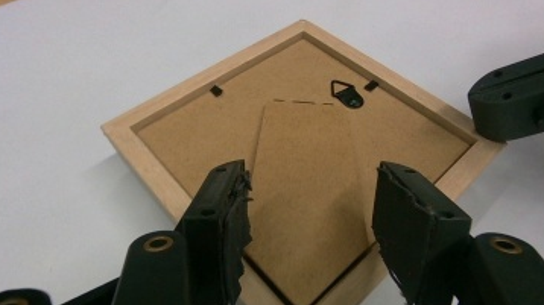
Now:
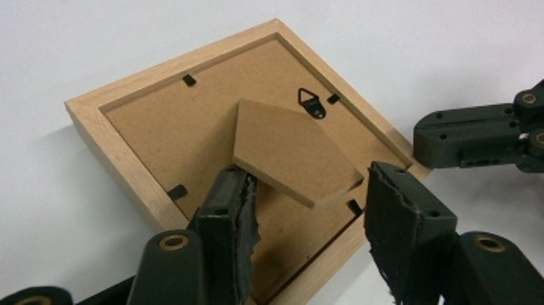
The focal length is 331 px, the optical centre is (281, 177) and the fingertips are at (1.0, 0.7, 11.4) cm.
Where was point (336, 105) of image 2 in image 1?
[375, 91]
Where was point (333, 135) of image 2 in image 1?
[373, 123]
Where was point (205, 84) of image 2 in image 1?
[232, 91]
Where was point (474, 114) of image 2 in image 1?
out of view
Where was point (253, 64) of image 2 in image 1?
[280, 66]
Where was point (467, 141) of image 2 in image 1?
[542, 95]
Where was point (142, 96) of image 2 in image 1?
[171, 111]
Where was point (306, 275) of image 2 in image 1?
[346, 282]
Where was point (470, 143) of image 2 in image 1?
out of view
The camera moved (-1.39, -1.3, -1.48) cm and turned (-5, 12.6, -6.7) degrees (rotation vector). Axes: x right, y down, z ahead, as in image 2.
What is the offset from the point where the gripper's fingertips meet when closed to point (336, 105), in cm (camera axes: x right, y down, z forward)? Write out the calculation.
Same point in image 1: (375, 91)
Lens distortion: small
With the camera's turn undone = (375, 91) rotated by (5, -12.6, 6.7) degrees = (312, 71)
Disparity in y = 71 - 105 = -34 px
Pixels from centre = 71 - 177 = -106 px
Depth = (focal length * move down - pixels from centre * move ahead) / disparity = (331 * (-1.3) - (-106) * (-1.48)) / (-34) = (-430.3 - 156.88) / (-34) = -587.18 / (-34) = 17.3 cm
Right of the camera = (x - centre x) * depth / focal length = (336 - 281) * 17.3 / 331 = 2.9 cm
Down from the camera = (y - centre y) * depth / focal length = (105 - 177) * 17.3 / 331 = -3.8 cm
Offset = (right, down, depth) - fingertips = (2.9, -3.8, 17.3) - (1.0, 0.7, 11.4) = (1.9, -4.5, 5.9) cm
Would closing now pinch that exact spot? no
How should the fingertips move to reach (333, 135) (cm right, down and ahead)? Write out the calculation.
Same point in image 1: (373, 123)
Lens distortion: small
With the camera's turn undone = (373, 123) rotated by (5, -12.6, 6.7) degrees = (306, 102)
Disparity in y = 102 - 135 = -33 px
Pixels from centre = 102 - 177 = -75 px
Depth = (focal length * move down - pixels from centre * move ahead) / disparity = (331 * (-1.3) - (-75) * (-1.48)) / (-33) = (-430.3 - 111) / (-33) = -541.3 / (-33) = 16.4 cm
Right of the camera = (x - centre x) * depth / focal length = (333 - 281) * 16.4 / 331 = 2.6 cm
Down from the camera = (y - centre y) * depth / focal length = (135 - 177) * 16.4 / 331 = -2.1 cm
Offset = (right, down, depth) - fingertips = (2.6, -2.1, 16.4) - (1.0, 0.7, 11.4) = (1.6, -2.8, 5.0) cm
Would closing now pinch that exact spot? no
